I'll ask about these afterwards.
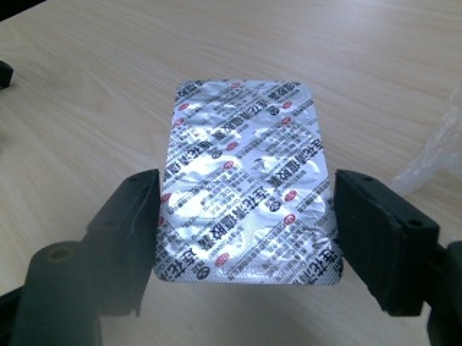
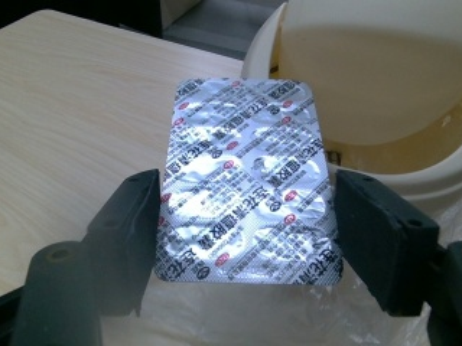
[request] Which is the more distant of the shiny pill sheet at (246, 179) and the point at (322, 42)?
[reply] The point at (322, 42)
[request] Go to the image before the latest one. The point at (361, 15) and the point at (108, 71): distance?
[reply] 10.2 inches
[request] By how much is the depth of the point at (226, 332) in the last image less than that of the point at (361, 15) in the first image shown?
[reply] 3.6 inches
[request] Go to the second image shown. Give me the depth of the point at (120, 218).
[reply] 2.7 inches
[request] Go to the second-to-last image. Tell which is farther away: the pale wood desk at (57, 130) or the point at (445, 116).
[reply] The pale wood desk at (57, 130)
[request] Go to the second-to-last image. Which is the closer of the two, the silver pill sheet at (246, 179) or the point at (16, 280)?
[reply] The silver pill sheet at (246, 179)
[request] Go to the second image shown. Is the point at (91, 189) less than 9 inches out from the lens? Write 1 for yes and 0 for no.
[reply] 0
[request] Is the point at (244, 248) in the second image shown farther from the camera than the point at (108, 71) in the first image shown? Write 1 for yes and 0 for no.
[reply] 0
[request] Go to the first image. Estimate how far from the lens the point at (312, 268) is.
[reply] 3.2 inches
